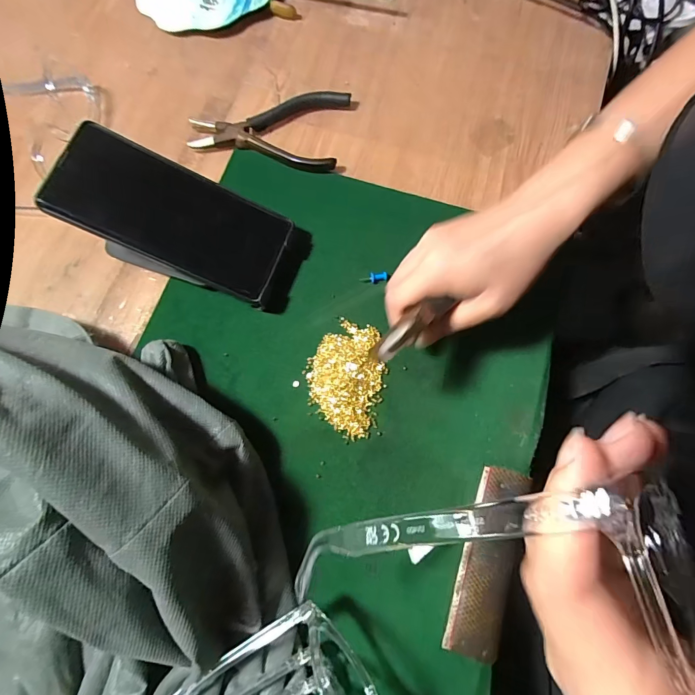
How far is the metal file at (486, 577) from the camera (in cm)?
26.0
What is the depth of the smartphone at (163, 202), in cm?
29.0
